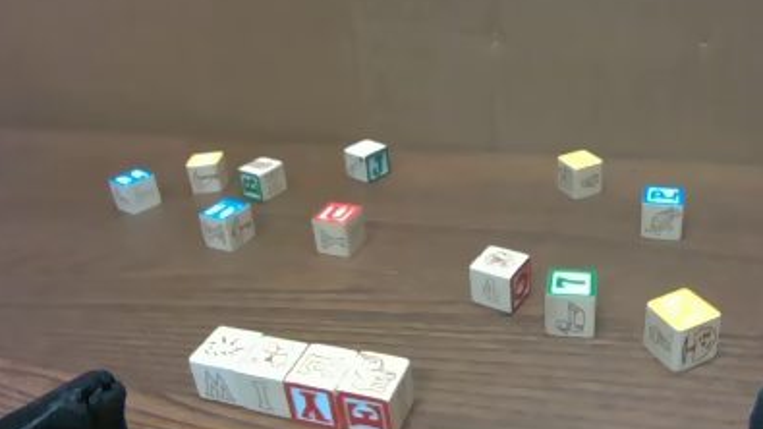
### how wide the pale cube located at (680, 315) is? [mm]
39mm.

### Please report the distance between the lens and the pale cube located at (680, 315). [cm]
34.7cm.

